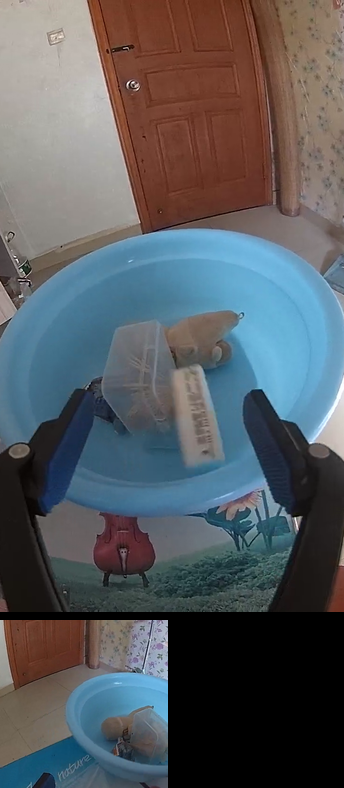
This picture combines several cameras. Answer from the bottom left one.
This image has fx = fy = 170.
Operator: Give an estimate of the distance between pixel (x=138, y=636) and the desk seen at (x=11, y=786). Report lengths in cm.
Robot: 150.7
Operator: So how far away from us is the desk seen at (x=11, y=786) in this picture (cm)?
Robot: 23.6
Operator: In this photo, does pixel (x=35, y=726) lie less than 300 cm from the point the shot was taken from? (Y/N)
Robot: Y
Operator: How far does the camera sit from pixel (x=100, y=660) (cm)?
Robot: 191.0
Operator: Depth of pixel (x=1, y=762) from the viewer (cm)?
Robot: 91.2
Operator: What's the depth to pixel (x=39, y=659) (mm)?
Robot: 1622
